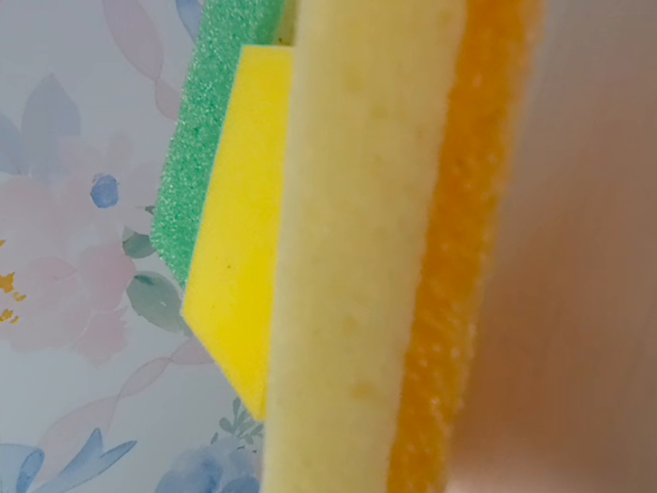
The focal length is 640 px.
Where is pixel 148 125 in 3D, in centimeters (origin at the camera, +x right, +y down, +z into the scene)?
(-17.9, -11.1, 64.6)

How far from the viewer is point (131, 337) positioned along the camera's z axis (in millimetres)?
671

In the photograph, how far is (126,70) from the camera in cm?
62.9

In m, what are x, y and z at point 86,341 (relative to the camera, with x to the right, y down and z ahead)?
(-0.244, 0.092, 0.648)

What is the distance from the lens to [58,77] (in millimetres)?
601

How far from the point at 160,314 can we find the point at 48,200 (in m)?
0.154

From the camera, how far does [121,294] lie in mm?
658

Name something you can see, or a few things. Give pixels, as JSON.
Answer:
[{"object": "orange underside", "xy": [476, 125]}]

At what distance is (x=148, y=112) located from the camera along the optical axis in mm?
645

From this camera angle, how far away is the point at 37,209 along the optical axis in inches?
23.90

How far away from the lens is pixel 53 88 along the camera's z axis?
60.0 cm

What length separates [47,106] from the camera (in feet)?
1.968
